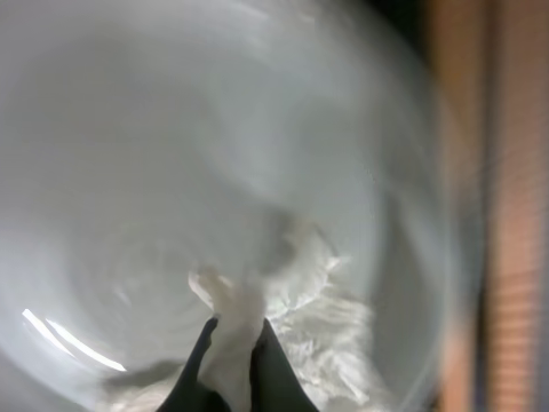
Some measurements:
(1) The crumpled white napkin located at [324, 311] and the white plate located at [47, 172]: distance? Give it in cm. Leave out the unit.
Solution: 10.5
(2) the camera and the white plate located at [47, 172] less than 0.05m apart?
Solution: Nope
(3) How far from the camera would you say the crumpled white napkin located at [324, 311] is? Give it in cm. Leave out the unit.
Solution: 13.3
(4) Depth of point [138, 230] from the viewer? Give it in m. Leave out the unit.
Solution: 0.121
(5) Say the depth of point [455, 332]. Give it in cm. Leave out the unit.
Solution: 13.8
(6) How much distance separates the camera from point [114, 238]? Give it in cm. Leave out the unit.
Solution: 12.1
